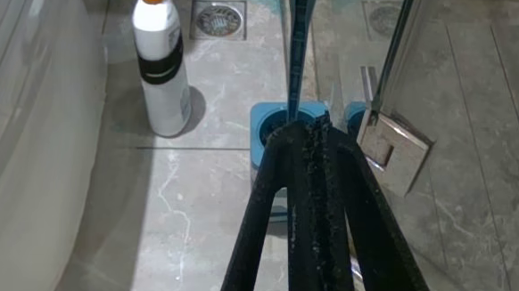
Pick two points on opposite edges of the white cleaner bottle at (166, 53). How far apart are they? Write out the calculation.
True size ≈ 5.6 cm
Opposite edges: (138, 57), (182, 51)
Size in the image = sqrt((182 - 138)^2 + (57 - 51)^2) = 44 px
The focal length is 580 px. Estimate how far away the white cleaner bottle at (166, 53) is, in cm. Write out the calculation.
Depth = focal length * true size / size in the image = 580 * 5.6 / 44 = 73.8 cm
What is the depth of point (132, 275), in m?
0.74
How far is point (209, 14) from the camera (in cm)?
96.9
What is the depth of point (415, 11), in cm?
40.0
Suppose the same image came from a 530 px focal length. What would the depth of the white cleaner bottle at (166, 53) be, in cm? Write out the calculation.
Depth = focal length * true size / size in the image = 530 * 5.6 / 44 = 67.5 cm
